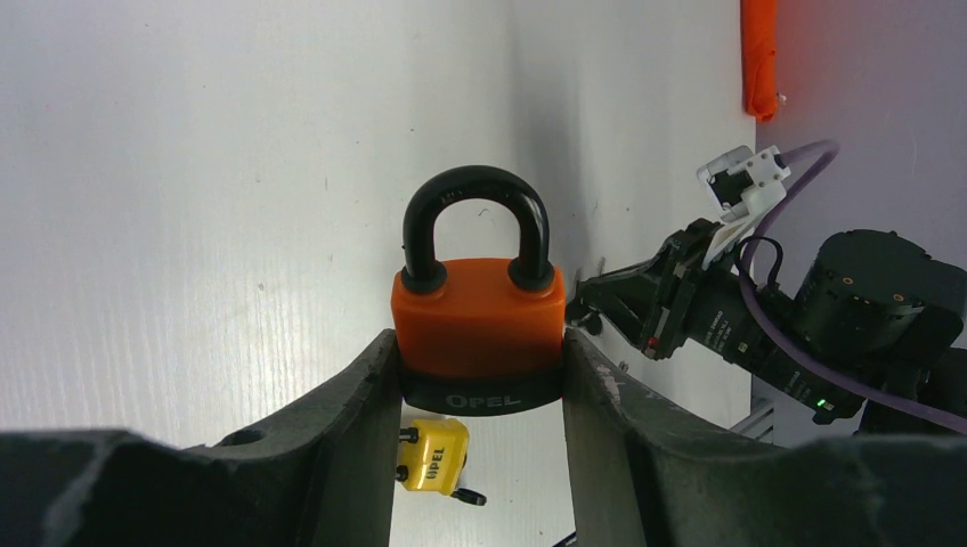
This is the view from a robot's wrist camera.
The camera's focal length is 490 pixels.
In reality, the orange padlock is 4.3 cm wide.
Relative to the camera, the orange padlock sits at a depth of 12.0 cm.
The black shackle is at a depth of 10.5 cm.
